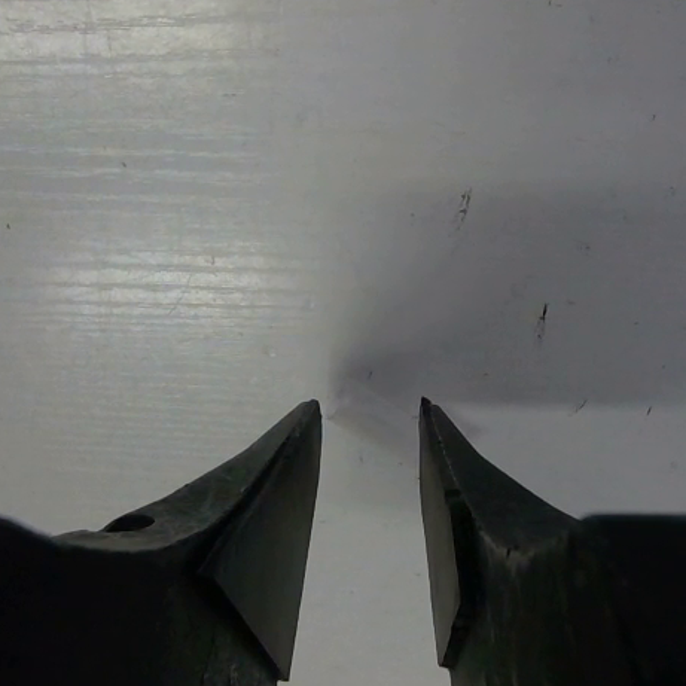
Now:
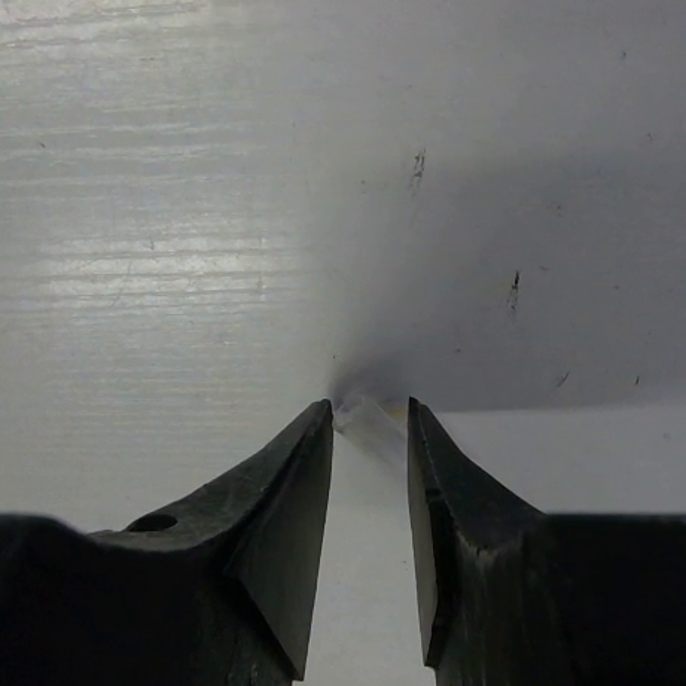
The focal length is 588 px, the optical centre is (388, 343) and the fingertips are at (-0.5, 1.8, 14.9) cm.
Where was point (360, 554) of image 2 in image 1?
[367, 556]
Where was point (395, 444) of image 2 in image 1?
[405, 445]
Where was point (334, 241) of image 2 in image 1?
[372, 265]
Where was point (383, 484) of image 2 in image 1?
[391, 486]
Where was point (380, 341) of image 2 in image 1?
[407, 359]
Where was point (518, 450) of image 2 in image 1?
[531, 462]
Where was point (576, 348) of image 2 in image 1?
[595, 377]
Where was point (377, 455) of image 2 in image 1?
[386, 456]
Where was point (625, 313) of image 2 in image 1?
[643, 347]
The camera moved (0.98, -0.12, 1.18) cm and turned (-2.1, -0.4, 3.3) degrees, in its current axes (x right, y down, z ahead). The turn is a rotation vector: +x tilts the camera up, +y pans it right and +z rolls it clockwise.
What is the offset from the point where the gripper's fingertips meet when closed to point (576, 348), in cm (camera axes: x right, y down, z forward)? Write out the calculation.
In image 1: (595, 377)
Lens distortion: small
With the camera's turn undone = (595, 377) rotated by (2.1, 0.4, -3.3) degrees = (600, 343)
Disparity in x = 600 − 576 = 24 px
Pixels from centre = 600 − 388 = 212 px
Depth = (focal length × move right − pixels from centre × move ahead) ÷ disparity = (588 × 0.98 − 212 × 1.18) ÷ 24 = (576.24 − 250.16) ÷ 24 = 326.08 ÷ 24 = 13.6 cm
Right of the camera = (x − centre x) × depth ÷ focal length = (576 − 388) × 13.6 ÷ 588 = 4.3 cm
Down from the camera = (y − centre y) × depth ÷ focal length = (348 − 343) × 13.6 ÷ 588 = 0.1 cm
Offset = (right, down, depth) − fingertips = (4.3, 0.1, 13.6) − (-0.5, 1.8, 14.9) = (4.8, -1.7, -1.3) cm
Between the fingers? no
